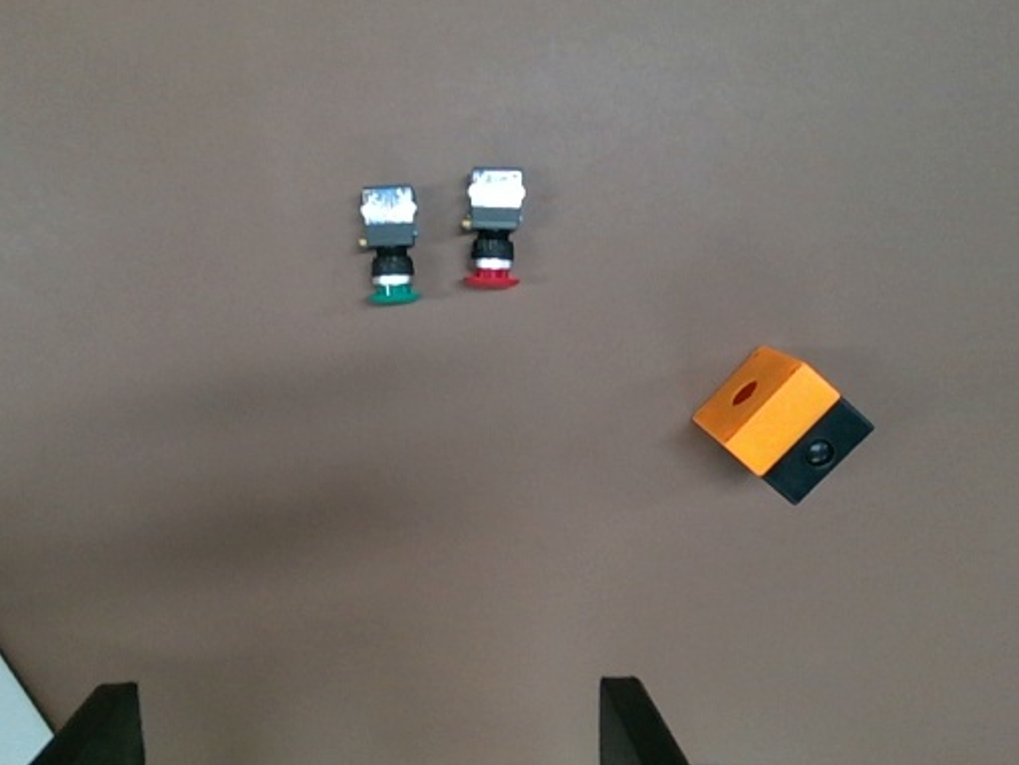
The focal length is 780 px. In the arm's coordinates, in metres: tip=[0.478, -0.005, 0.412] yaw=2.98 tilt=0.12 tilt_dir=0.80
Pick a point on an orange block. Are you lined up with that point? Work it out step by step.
Orange block: at (774, 397)
Going straight down, the gripper lands at: (443, 367)
Gap right in the picture ≈ 0.213 m
Gap up in the picture ≈ -0.007 m
Picture right, in the arm's axes = (cos(yaw), sin(yaw)) = (cos(2.98), sin(2.98)) = (-0.987, 0.161)
Picture up, in the arm's axes = (-sin(yaw), cos(yaw)) = (-0.161, -0.987)
Move = gap right × picture right + gap up × picture up = 0.213 × (-0.987, 0.161) + (-0.007) × (-0.161, -0.987) = (-0.209, 0.041) m
New position = tip + move = (0.478, -0.005) + (-0.209, 0.041) = (0.269, 0.036) m
Length of the move = √((-0.209)² + 0.041²) = 0.213 m
Lined up (within 0.02 m)? 0.213 ≥ 0.02, so no
